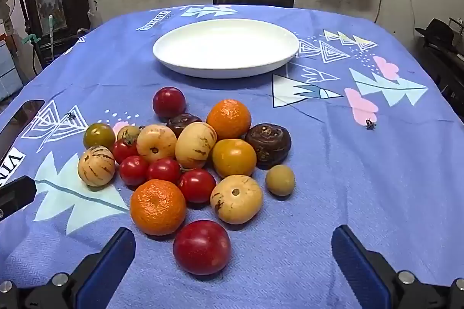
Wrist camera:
(1) Would you say the red plum near column 200, row 247 or the empty white oval plate near column 176, row 64 is farther from the camera?
Solution: empty white oval plate
(2) Confirm or deny: the red plum near column 200, row 247 is wider than 0.78 in. (yes/no)
Solution: Yes.
